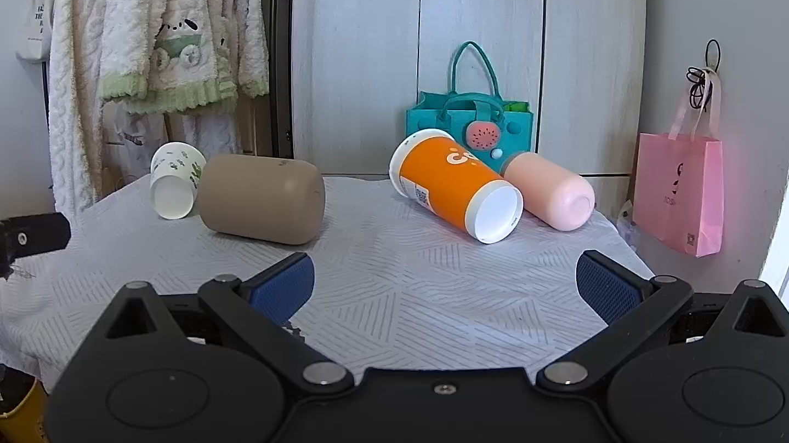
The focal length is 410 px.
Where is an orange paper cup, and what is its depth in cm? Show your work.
Position in the image: (431, 170)
Opposite edges: (438, 216), (474, 156)
Size in the image = sqrt((474 - 438)**2 + (216 - 156)**2) = 70 px
True size ~ 6.7 cm
Depth = focal length * true size / size in the image = 410 * 6.7 / 70 = 39.2 cm
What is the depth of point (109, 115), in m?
1.064
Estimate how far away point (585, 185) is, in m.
0.387
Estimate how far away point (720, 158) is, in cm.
73.0
